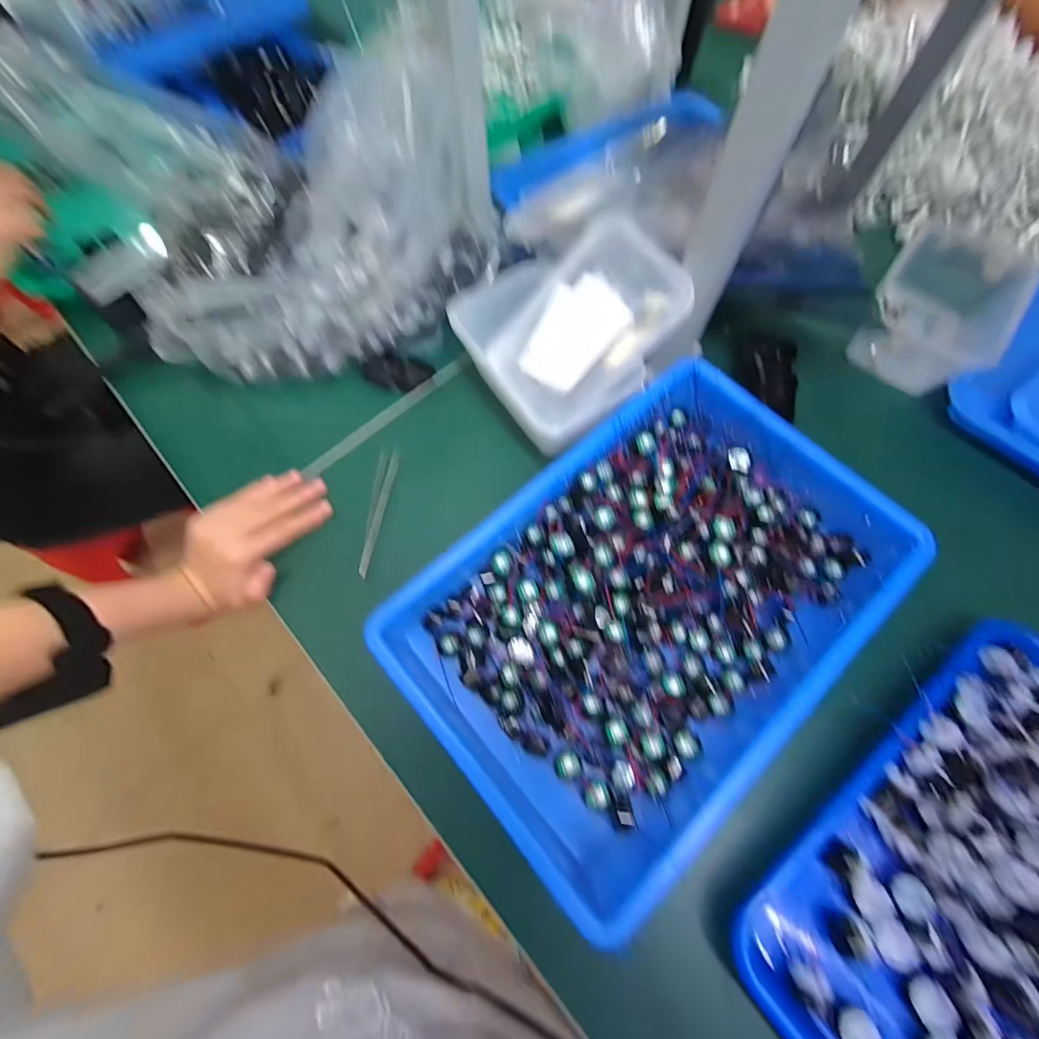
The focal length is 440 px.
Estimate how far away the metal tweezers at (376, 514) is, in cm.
40.5
